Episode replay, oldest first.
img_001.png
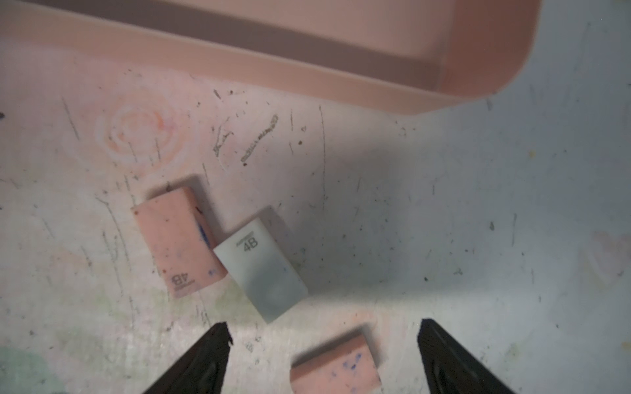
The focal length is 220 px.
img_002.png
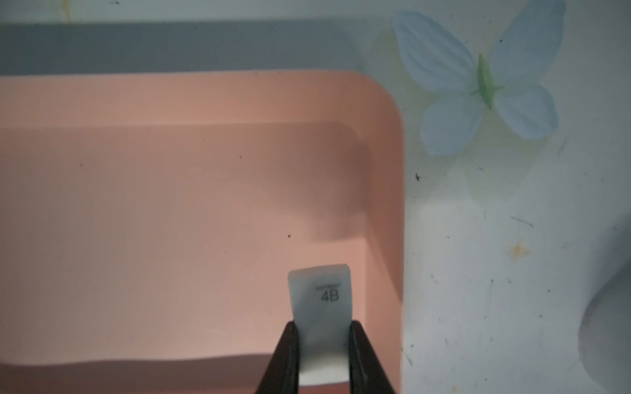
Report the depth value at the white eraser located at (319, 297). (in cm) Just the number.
8.4
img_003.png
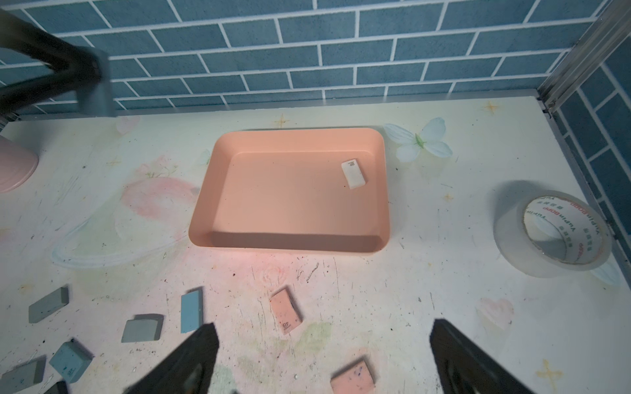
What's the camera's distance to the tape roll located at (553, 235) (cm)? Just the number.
29.6
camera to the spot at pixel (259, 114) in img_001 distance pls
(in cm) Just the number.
11.2
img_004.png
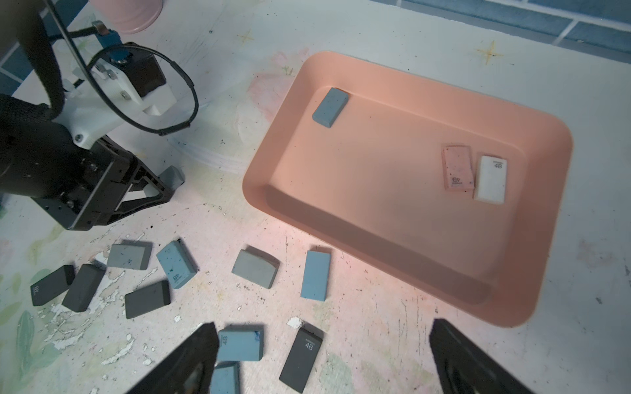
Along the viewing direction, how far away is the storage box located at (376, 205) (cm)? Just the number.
24.6
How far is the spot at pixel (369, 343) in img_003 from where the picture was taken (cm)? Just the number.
26.8
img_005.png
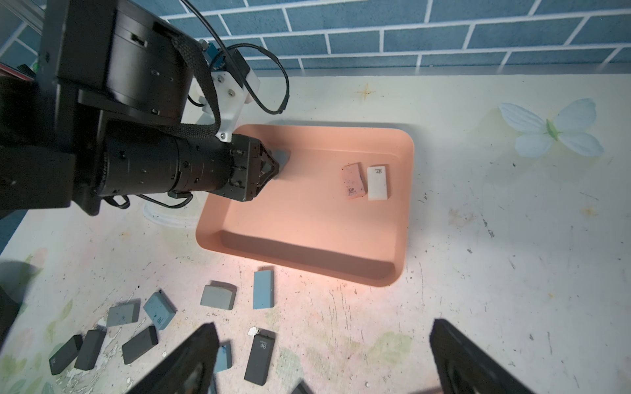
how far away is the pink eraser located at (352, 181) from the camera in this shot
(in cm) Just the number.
32.1
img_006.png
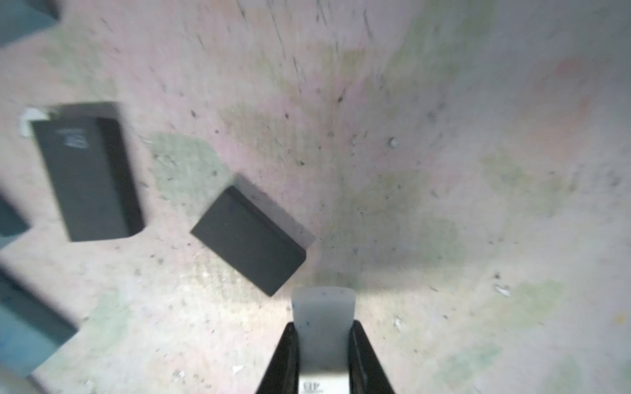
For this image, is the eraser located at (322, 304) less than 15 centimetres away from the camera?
yes
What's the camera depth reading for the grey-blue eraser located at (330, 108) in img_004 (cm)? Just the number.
27.4
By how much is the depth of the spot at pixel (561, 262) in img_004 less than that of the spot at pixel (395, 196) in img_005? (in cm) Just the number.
9.1
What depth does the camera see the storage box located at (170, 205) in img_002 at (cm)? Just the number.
13.9
